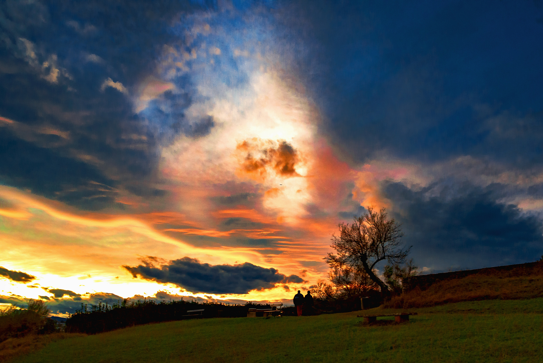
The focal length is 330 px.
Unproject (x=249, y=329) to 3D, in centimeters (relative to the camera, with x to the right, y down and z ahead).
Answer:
(-124, 850, 1891)

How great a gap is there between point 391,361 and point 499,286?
2059 centimetres

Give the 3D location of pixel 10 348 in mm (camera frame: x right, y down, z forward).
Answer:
(-14560, 9267, 18359)

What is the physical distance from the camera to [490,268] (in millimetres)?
29094

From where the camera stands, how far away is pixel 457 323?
559 inches

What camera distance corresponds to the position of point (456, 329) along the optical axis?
507 inches

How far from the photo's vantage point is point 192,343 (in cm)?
1559

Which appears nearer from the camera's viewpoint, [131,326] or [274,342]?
[274,342]

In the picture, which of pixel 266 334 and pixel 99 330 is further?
pixel 99 330

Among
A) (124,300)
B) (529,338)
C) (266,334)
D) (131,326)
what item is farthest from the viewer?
(124,300)

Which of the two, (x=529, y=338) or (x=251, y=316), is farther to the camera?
(x=251, y=316)

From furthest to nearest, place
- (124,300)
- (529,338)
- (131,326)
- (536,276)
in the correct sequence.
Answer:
(124,300) > (131,326) > (536,276) > (529,338)

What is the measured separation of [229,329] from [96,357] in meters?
7.21

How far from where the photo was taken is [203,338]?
1678cm

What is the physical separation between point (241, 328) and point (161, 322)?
14886 millimetres

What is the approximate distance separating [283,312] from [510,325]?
26.5 metres

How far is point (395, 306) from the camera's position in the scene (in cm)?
2602

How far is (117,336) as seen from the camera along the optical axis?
22.4m

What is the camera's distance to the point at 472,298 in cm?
2289

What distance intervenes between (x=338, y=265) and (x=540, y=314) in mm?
25719

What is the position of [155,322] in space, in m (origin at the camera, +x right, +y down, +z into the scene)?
(-12.16, 14.68, 34.44)

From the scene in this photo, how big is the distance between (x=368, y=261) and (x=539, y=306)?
2092 cm

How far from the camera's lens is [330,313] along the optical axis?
1251 inches
